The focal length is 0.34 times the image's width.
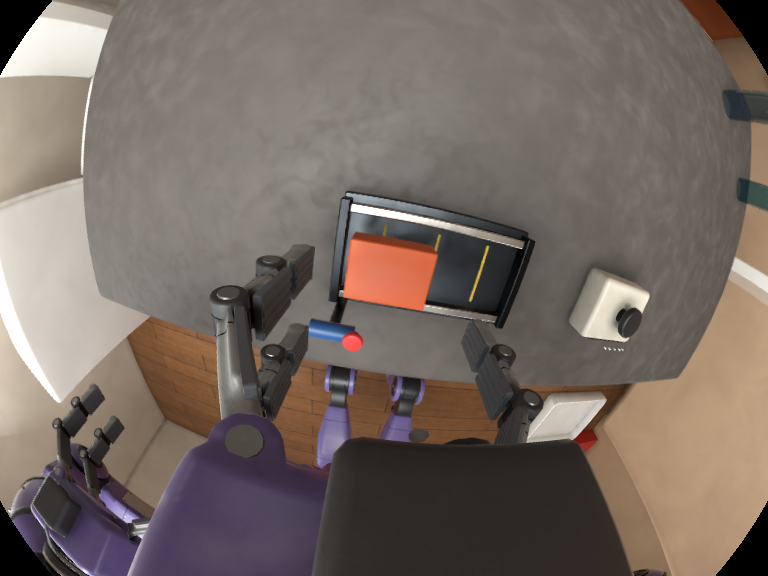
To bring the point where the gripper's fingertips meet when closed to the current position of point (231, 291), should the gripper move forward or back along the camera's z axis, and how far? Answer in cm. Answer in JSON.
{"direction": "back", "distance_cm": 7.1}

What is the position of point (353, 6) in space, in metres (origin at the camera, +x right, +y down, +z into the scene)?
(-0.035, -0.327, 0.180)

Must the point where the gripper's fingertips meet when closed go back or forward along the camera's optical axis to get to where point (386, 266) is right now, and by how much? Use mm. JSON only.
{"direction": "forward", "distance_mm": 87}

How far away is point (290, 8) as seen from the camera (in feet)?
0.58

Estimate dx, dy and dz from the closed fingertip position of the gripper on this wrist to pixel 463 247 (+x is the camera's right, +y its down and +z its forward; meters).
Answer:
(0.088, -0.070, 0.139)

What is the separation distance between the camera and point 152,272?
1.075 feet

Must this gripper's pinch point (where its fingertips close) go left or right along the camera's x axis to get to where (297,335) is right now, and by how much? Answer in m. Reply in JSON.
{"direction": "left", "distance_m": 0.056}

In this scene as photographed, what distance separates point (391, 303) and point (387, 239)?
62mm

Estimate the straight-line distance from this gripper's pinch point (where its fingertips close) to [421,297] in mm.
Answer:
106

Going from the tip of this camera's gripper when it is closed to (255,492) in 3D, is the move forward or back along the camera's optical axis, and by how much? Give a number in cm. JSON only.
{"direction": "back", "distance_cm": 12.4}

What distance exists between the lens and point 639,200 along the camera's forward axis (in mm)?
258

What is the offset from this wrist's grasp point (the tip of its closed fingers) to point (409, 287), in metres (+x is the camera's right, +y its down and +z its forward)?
(0.021, -0.024, 0.096)

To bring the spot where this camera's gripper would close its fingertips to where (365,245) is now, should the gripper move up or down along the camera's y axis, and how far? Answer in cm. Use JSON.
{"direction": "up", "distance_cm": 6.1}

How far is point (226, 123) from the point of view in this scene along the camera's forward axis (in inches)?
9.50

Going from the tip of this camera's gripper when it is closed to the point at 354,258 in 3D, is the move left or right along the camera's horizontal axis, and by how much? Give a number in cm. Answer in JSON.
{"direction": "left", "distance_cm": 3.0}

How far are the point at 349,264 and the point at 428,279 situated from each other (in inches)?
2.93

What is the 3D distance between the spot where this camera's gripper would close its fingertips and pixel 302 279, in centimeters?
5.7

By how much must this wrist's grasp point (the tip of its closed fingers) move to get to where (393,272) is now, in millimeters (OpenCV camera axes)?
(6, -38, 90)

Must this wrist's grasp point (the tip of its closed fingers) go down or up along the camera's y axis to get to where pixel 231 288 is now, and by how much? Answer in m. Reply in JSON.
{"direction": "up", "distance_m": 0.023}

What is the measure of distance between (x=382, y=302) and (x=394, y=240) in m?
0.06
